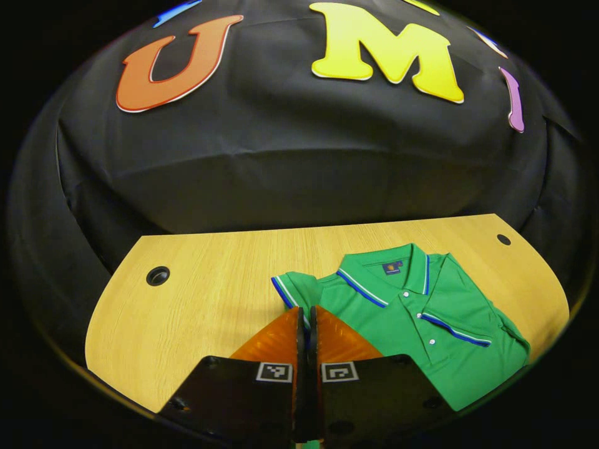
**Distance, the surface at 462,271 to the surface at 392,362? Tell me briefly.**
approx 0.316 meters

**Which is the more distant of the surface at 392,362 and the surface at 443,207? Answer in a sentence.**
It would be the surface at 443,207.

**What's the camera depth reading for the surface at 210,252? Tell me briefly.**
Maybe 0.355 meters.

**What is the distance between the surface at 309,201 and the surface at 249,90, measured point to point? Tell me briefly.**
Roughly 0.274 meters.

**Camera distance of the surface at 249,90? Tell me briefly.**
0.264 meters, roughly.

**Does the surface at 157,264 sit beyond the 0.2 meters mark from the camera?**
yep

**In this image, which is closer: the surface at 462,271 or the surface at 309,201? Answer in a sentence.**
The surface at 462,271 is the nearer one.

